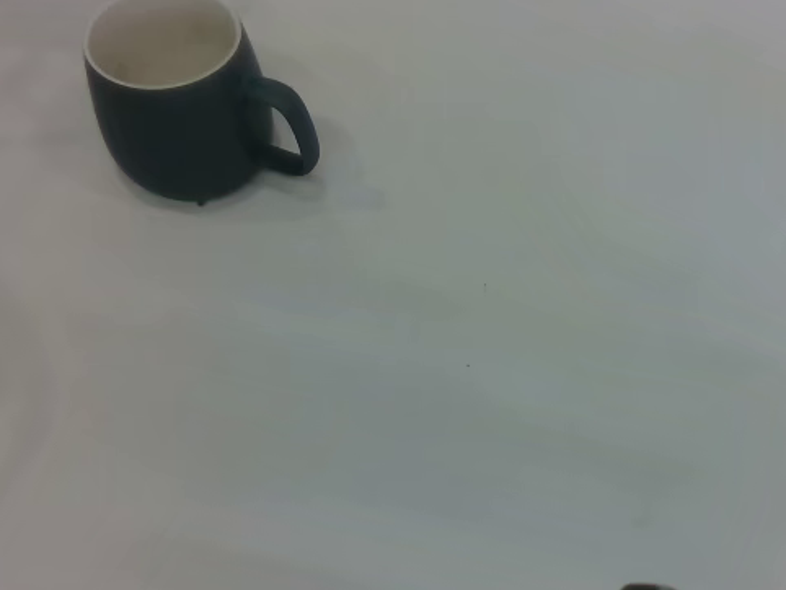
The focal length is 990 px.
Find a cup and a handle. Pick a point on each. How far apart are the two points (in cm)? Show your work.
Cup: pixel (181, 93), depth ≈ 49.9 cm
Handle: pixel (279, 96), depth ≈ 52.8 cm
Offset across the image ≈ 4.3 cm
Depth offset = 52.8 − 49.9 = 2.9 cm
Straight-line distance = √(offset across the image² + depth offset²) = √(4.3² + 2.9²) = 5.2 cm
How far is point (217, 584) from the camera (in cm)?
47.0
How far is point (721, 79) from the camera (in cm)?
63.9
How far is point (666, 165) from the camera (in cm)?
60.3
